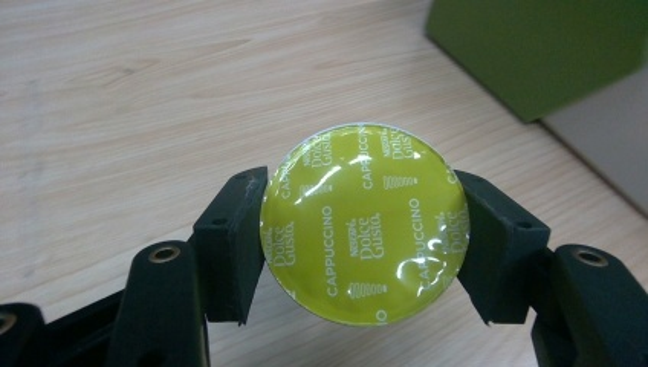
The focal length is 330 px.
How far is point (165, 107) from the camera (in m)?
0.223
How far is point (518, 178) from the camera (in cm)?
20.0
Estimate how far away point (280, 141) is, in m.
0.209
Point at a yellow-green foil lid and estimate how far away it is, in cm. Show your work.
Position in the image: (366, 208)
Endpoints: (260, 224), (468, 224)
Size in pixels = 468 - 260 = 208 px
Actual size ≈ 4.9 cm
Depth = focal length · actual size / size in pixels = 330 · 4.9 / 208 = 7.8 cm
